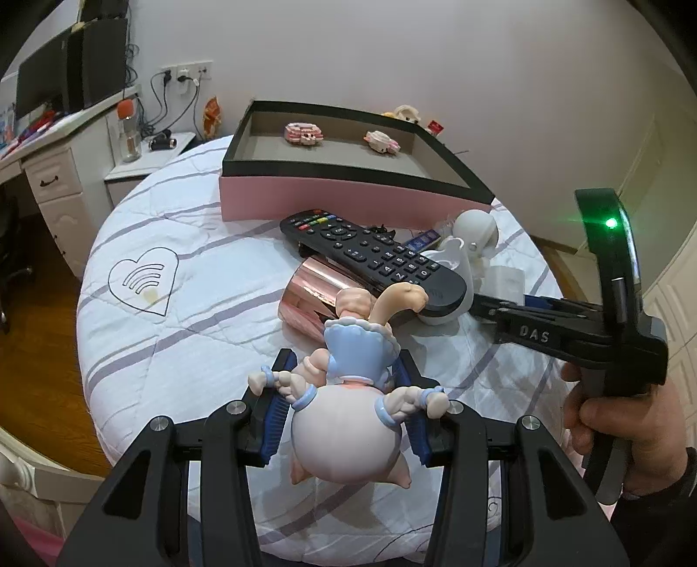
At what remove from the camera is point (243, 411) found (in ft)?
0.238

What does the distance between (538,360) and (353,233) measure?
201 millimetres

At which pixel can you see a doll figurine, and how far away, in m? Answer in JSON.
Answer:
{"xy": [349, 401], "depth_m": 0.083}

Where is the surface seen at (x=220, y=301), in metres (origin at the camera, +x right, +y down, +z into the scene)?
(-0.081, 0.010, 0.167)

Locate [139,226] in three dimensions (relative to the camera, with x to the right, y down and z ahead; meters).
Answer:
(-0.185, -0.056, 0.190)

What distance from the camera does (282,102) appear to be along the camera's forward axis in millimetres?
329

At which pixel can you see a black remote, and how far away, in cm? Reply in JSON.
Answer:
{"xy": [375, 257], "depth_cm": 16.7}

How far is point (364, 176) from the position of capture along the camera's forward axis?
216 mm

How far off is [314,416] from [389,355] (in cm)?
4.1

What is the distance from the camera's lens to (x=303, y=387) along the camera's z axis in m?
0.089

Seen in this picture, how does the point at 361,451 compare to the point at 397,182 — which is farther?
the point at 397,182

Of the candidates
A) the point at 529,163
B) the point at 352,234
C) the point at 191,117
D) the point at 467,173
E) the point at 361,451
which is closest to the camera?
the point at 361,451

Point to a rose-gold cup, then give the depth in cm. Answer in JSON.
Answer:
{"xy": [314, 297], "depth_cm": 14.5}

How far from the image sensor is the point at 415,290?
0.106 metres

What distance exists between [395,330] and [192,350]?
0.135 meters

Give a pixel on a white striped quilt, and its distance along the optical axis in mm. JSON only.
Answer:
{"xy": [183, 314], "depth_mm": 154}

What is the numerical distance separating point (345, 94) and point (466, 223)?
1.108m

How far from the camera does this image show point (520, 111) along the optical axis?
1.033 m

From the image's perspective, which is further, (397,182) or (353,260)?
(397,182)

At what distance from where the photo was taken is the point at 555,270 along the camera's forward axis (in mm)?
1786

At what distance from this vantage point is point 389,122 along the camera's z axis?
15.07 inches
